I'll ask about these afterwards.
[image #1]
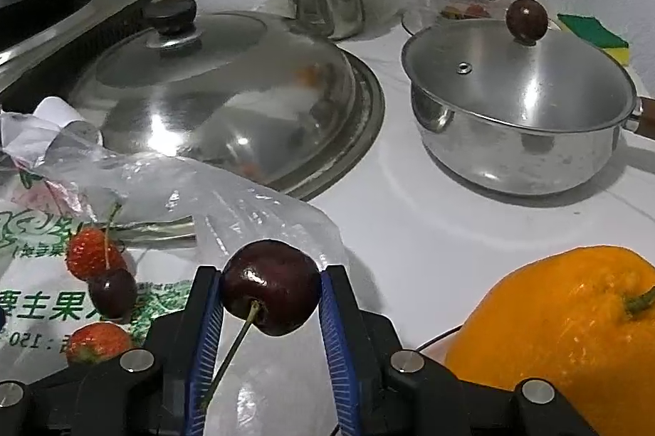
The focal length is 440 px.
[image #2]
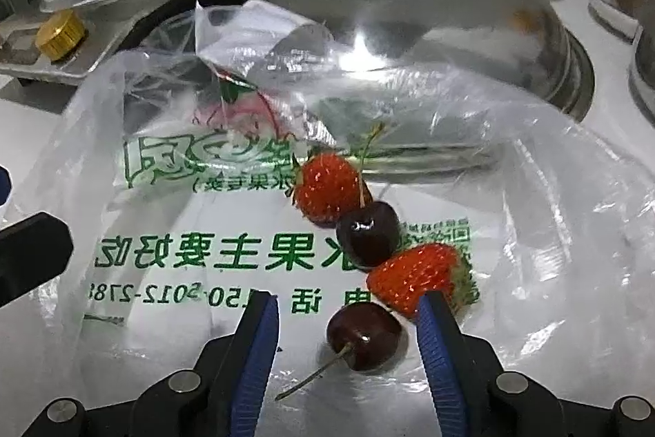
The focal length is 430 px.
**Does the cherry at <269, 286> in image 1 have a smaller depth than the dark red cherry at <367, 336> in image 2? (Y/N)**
Y

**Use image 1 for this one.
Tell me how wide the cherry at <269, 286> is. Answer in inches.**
1.0 inches

